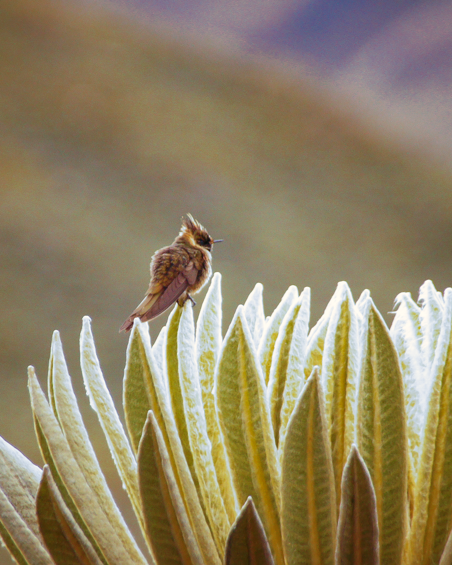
Input: Say whether the point at (266, 464) is located less than 30 centimetres from the camera that shot this.
Output: No.
Input: is the green leaf at (200, 431) closer than 200 centimetres to the camera
Output: Yes.
Input: distance from camera to the point at (237, 385) in centimeters? Digits only.
Output: 63.3
Input: Is the point at (85, 455) less than 50 centimetres out from the lens?
Output: No.
Input: How far is the point at (277, 411) from me, looking through this camera in centimeters? Digits only.
Output: 67.3
Input: How much distance lies between the green leaf at (200, 431) and the point at (266, 464), point to point in centimeters? Digits only.
Output: 6.7
